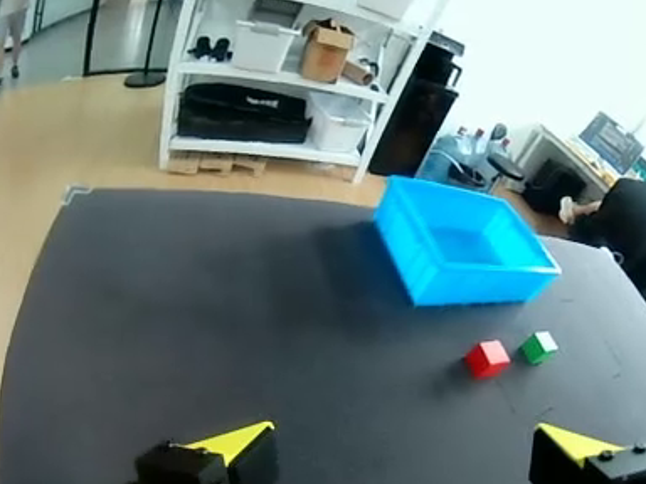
Report the depth value at the red cube at pixel (x=487, y=358). Give it in cm. No need to be exact. Write numbers in words.

thirty-two centimetres

Please give distance of the red cube at pixel (x=487, y=358) from pixel (x=209, y=24). Give it in cm. No need to be exact. Write numbers in words.

one hundred eighty-nine centimetres

If you stretched a string from pixel (x=295, y=142) straight to pixel (x=576, y=83), how long would it be? Give it in cm. No need to be exact. Write numbers in words.

two hundred thirty-three centimetres

Need the farther of pixel (x=581, y=24) and pixel (x=576, y=83) from the camera.

pixel (x=576, y=83)

